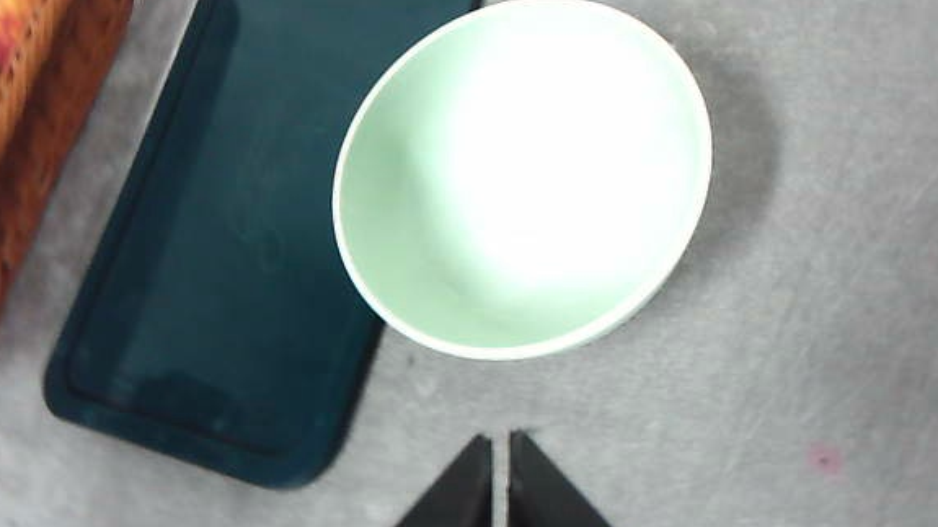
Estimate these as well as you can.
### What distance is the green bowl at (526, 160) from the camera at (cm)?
approximately 31.9 cm

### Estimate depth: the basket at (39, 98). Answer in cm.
approximately 36.7 cm

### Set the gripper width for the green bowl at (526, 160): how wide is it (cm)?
approximately 13.5 cm

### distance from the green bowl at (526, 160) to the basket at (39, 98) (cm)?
approximately 24.7 cm

